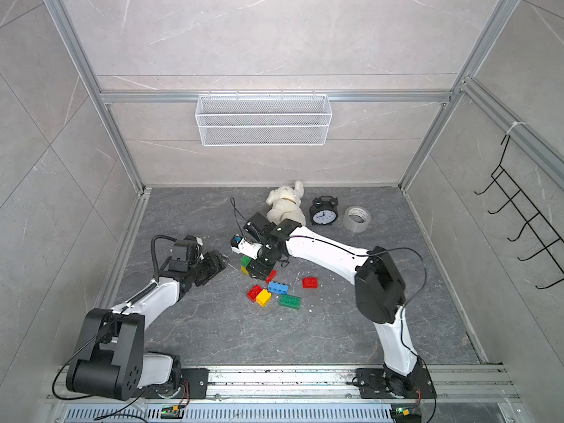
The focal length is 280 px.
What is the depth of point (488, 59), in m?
0.827
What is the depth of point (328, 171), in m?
1.200
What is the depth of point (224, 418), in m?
0.707
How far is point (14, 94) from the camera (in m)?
0.634
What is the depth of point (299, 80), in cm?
91.0
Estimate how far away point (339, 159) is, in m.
1.160
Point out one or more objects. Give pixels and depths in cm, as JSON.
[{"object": "red square lego brick", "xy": [254, 291], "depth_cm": 90.4}, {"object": "clear tape roll", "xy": [361, 211], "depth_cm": 110.9}, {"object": "black alarm clock", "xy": [323, 210], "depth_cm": 103.4}, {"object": "dark green long lego brick", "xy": [296, 303], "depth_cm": 88.1}, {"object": "black wire hook rack", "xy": [554, 245], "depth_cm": 64.1}]
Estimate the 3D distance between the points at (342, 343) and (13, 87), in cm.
106.8
